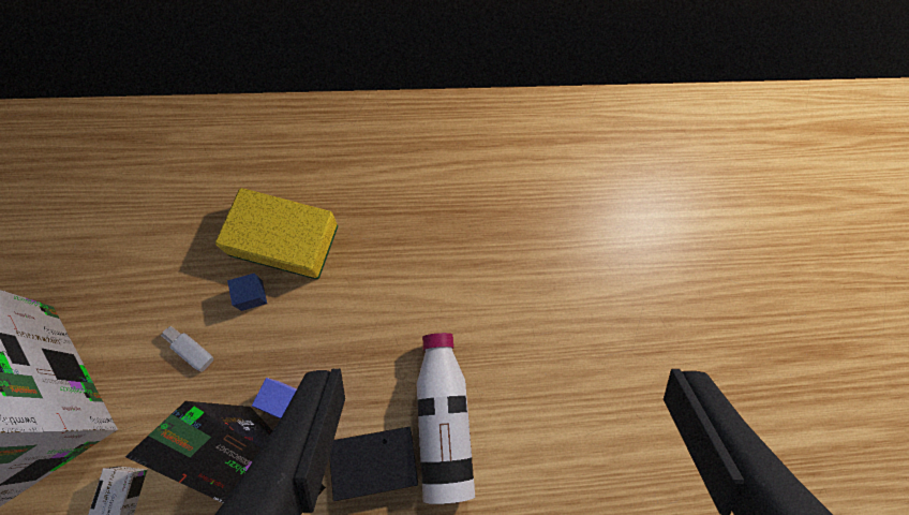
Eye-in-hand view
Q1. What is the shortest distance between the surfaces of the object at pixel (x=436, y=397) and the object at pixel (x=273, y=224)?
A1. 12.6 cm

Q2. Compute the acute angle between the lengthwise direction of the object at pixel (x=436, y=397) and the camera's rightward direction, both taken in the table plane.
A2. 85 deg

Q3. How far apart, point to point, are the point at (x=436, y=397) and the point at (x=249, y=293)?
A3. 20.9 cm

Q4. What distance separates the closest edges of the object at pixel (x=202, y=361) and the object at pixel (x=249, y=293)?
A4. 4.9 cm

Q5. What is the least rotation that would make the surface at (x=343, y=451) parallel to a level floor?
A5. 0 deg

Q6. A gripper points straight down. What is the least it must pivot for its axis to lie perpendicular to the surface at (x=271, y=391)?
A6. 0 deg

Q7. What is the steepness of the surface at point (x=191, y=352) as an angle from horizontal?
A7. 1 deg

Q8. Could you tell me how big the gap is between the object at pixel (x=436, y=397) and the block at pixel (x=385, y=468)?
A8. 0.4 cm

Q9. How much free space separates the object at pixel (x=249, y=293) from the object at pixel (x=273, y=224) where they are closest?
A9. 1.5 cm

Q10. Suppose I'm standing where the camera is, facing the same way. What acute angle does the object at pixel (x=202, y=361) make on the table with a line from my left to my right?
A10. 37 deg

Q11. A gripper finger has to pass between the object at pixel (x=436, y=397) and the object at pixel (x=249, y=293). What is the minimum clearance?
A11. 16.3 cm

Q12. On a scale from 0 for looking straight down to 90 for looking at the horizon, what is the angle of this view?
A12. 19 deg

